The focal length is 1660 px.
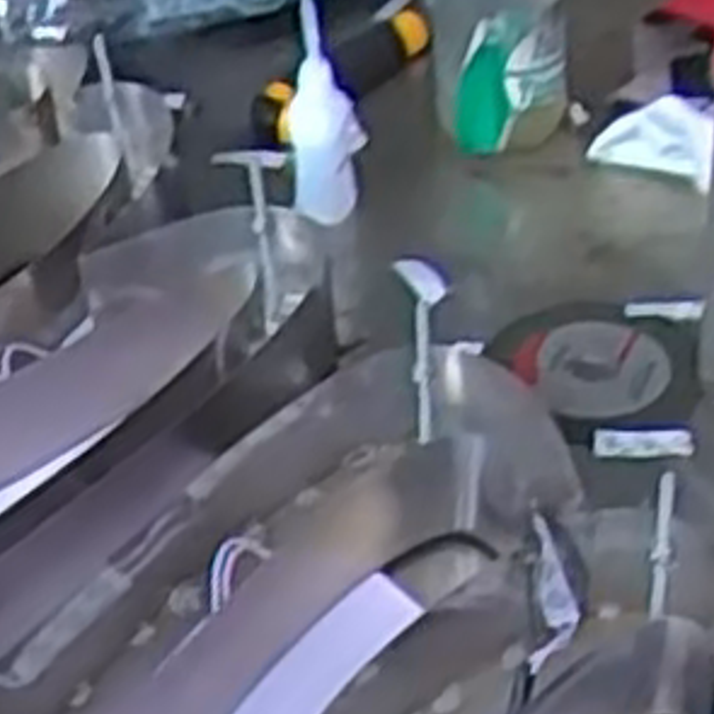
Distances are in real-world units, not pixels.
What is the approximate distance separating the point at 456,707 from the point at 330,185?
1.155ft

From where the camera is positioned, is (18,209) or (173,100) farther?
(173,100)

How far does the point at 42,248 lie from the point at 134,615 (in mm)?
230

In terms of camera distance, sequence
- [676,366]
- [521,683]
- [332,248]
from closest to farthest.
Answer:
[521,683], [676,366], [332,248]

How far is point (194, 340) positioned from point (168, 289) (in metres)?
0.075

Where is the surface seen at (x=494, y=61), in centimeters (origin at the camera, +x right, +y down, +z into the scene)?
(6.9, -14.8, 85.4)

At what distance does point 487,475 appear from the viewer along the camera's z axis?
65.8 centimetres

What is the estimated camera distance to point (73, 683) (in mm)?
600

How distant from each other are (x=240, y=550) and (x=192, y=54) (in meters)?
0.439

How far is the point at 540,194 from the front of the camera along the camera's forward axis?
34.16 inches

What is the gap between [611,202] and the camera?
0.847 m

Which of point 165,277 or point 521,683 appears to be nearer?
point 521,683

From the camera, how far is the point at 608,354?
75.0 centimetres

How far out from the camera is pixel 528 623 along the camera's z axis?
0.606 meters

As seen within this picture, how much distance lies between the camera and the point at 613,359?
2.451 ft

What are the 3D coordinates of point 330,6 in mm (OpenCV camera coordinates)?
(-16, -205, 999)

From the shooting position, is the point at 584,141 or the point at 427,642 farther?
the point at 584,141

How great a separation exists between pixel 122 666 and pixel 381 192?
0.348m

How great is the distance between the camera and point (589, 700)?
56.2cm

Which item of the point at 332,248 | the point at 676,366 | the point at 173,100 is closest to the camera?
the point at 676,366

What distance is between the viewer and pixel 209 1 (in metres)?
1.010

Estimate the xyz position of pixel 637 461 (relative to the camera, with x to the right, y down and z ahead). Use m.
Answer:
(0.118, 0.044, 0.698)

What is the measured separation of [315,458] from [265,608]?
0.423ft
